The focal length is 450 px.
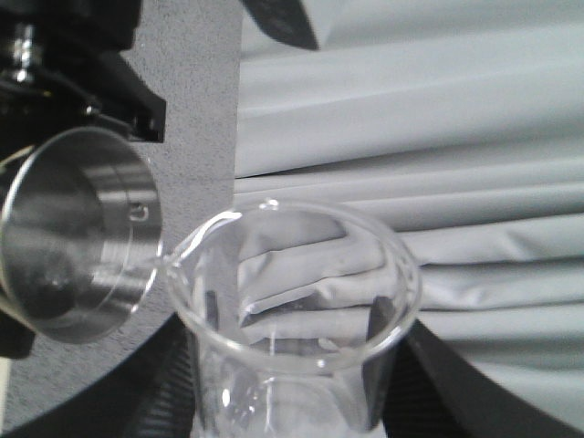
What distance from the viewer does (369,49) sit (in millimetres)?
656

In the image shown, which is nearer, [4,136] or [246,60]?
[4,136]

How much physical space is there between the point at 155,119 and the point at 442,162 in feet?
1.604

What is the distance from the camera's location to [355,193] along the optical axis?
557 millimetres

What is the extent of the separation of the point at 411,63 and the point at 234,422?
62.4cm

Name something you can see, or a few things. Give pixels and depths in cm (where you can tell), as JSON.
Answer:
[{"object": "jigger", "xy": [78, 237], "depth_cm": 10.9}, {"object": "beaker", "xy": [292, 302]}]

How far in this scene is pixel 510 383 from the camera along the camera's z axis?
462 mm

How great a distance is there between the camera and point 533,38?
59.4 centimetres

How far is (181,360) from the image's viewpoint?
0.087 metres

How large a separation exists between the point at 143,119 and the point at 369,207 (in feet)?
1.314

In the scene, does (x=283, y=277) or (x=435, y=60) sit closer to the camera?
(x=283, y=277)

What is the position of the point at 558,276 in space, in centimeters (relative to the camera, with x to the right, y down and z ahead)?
(28.0, 7.1, 47.9)

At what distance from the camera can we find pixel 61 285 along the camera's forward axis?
101 millimetres

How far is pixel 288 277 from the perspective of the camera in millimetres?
121

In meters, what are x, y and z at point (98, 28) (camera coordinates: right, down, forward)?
(-0.041, -0.038, 0.095)

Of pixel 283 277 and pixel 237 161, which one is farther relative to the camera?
pixel 237 161

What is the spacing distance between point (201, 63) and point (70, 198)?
1.603 ft

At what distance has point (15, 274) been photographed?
0.087 metres
